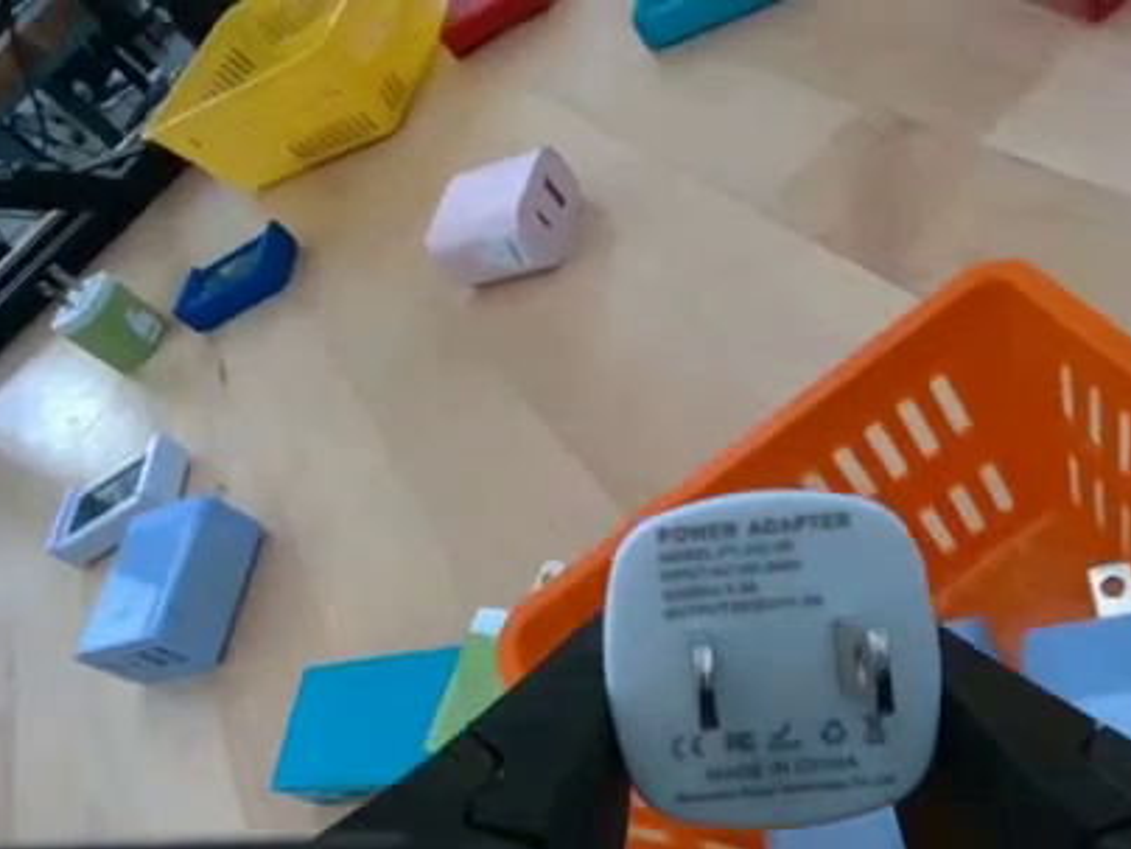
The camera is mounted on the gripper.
Question: Is the white plug adapter narrow enough to fit in the gripper, which opens to 6 cm?
[a] Yes
[b] No
Answer: [a]

Question: Tell me whether the orange tray at 1054,458 is left or right of the white plug adapter in the image.
[a] left
[b] right
Answer: [b]

Question: The white plug adapter is the destination. Which way should the white plug block at 510,200 be pushed: left or right?
[a] left
[b] right
Answer: [b]

Question: On screen, is the white plug adapter positioned down or up compared with the white plug block at 510,200?
[a] up
[b] down
Answer: [b]

